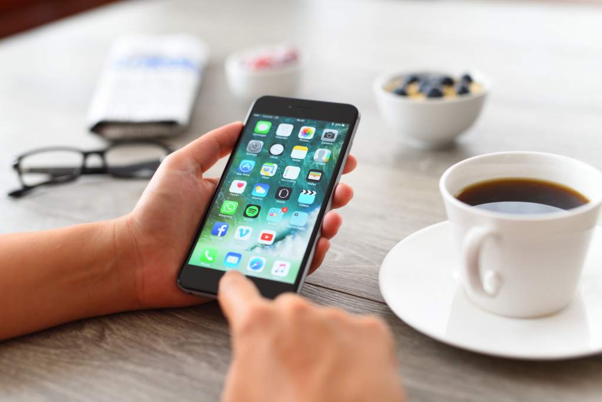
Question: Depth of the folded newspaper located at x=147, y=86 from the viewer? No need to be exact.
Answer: 100 cm

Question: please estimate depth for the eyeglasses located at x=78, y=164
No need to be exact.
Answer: 91 cm

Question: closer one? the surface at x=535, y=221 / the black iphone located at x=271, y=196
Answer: The surface at x=535, y=221

